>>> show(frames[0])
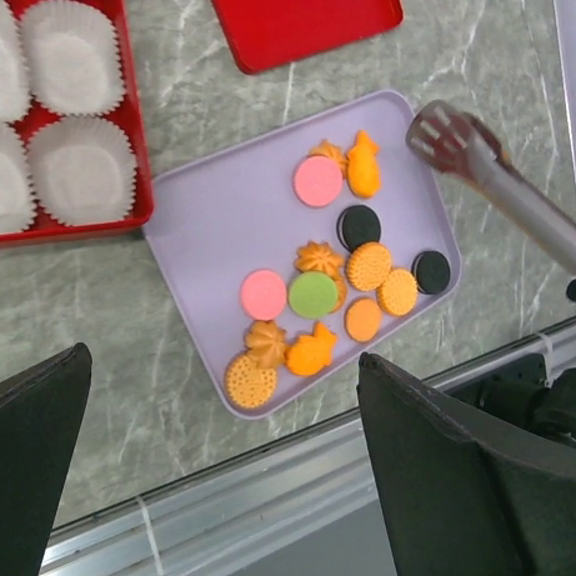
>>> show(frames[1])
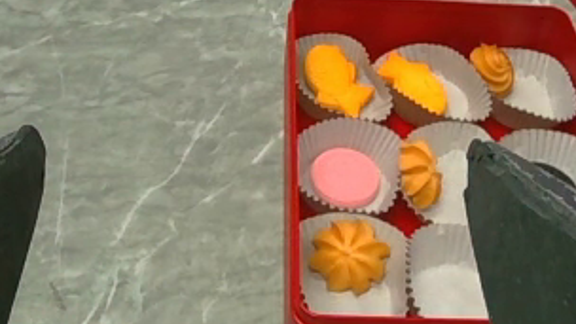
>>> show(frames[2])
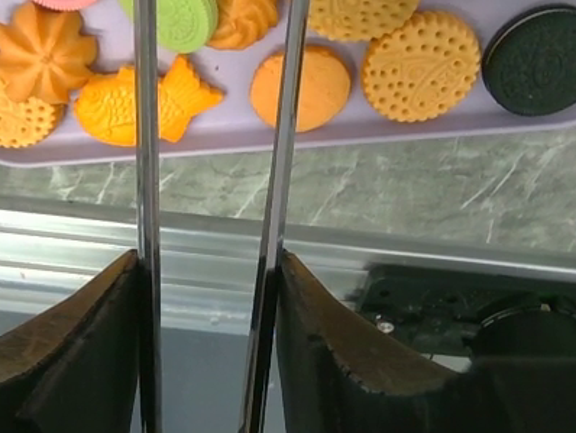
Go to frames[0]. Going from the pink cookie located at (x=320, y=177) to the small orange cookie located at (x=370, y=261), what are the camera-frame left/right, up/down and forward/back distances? right by 5.0 cm, down by 7.4 cm, forward by 1.8 cm
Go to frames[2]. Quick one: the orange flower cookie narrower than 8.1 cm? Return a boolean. true
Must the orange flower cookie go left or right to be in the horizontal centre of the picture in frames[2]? left
